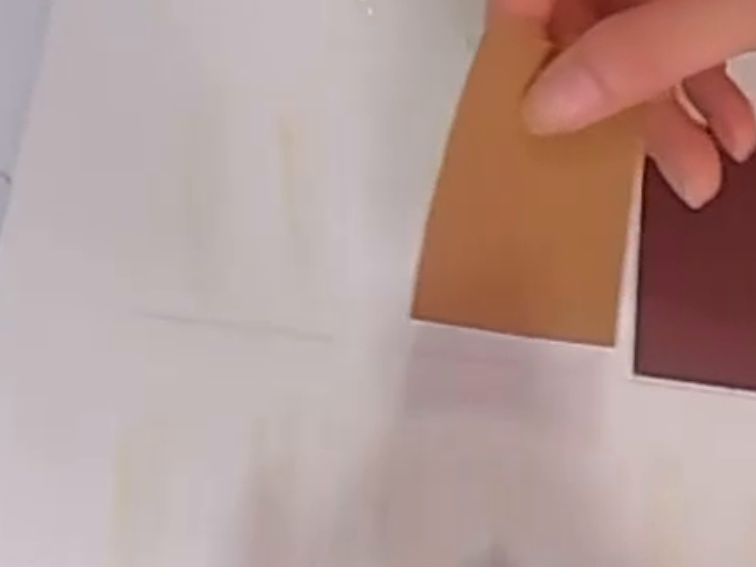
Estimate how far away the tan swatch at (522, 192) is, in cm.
27.2
